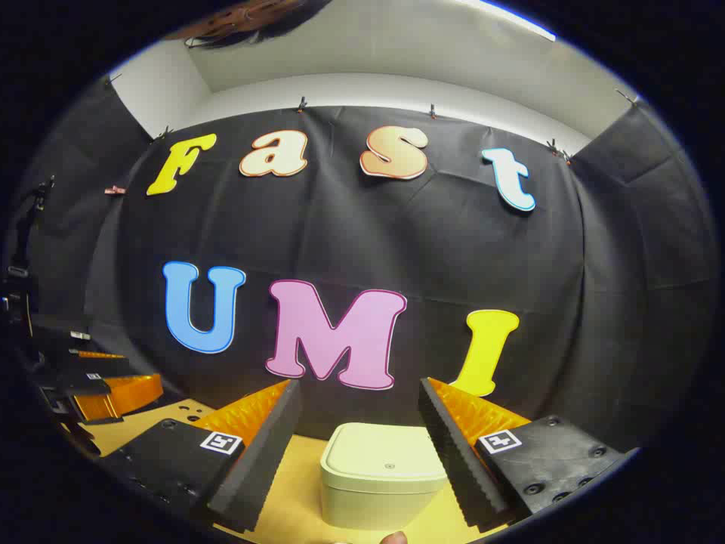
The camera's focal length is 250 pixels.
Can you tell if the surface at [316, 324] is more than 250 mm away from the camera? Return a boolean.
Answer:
True
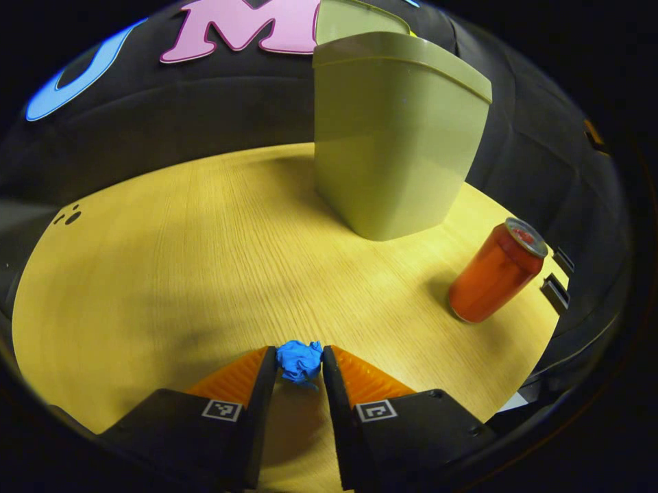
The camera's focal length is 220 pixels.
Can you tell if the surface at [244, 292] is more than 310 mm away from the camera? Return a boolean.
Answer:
False
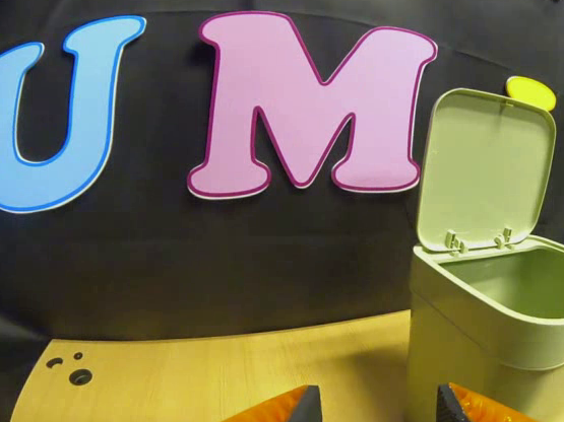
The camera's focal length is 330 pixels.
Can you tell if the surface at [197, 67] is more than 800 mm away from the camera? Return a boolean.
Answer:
False
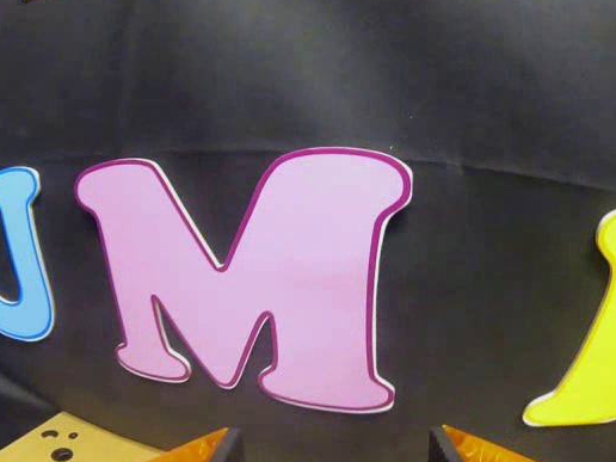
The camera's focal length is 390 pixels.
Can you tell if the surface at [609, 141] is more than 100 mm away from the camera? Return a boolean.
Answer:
True
